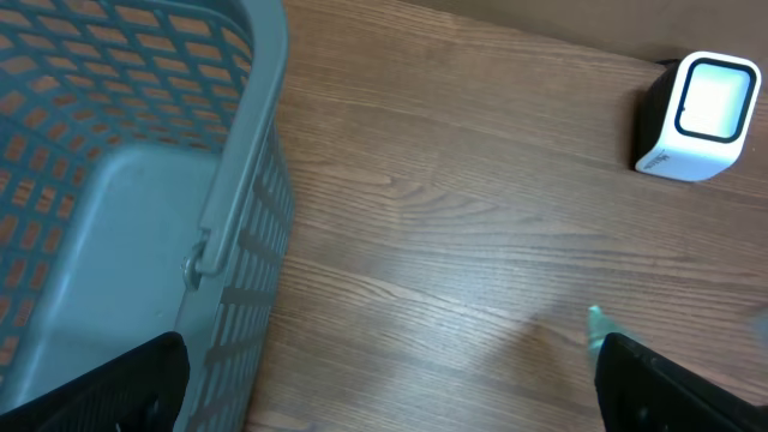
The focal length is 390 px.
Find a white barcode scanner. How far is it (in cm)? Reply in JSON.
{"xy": [697, 107], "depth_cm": 42.5}
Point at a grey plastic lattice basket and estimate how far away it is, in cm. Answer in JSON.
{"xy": [148, 196], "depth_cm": 45.5}
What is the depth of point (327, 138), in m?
0.488
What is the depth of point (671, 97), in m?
0.429
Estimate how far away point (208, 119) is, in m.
0.387
